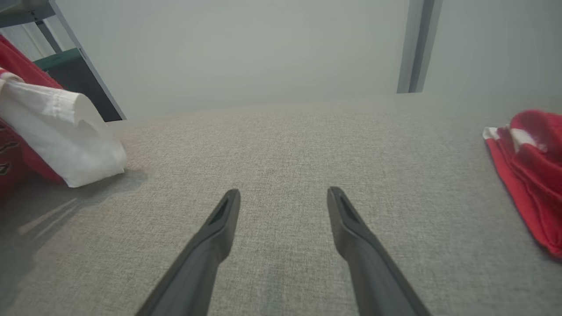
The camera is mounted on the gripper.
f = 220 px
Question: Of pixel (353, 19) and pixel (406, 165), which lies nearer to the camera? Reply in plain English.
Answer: Pretty sure it's pixel (406, 165).

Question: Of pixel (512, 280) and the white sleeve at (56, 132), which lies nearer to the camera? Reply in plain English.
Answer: Pretty sure it's pixel (512, 280).

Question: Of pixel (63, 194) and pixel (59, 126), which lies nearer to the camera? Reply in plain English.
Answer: Pretty sure it's pixel (59, 126).

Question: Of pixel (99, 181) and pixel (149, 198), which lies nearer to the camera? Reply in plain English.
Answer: Pretty sure it's pixel (149, 198).

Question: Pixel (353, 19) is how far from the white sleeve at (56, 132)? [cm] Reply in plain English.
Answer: I get 59.8 cm.

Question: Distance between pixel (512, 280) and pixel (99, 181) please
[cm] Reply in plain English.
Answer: 37.5 cm

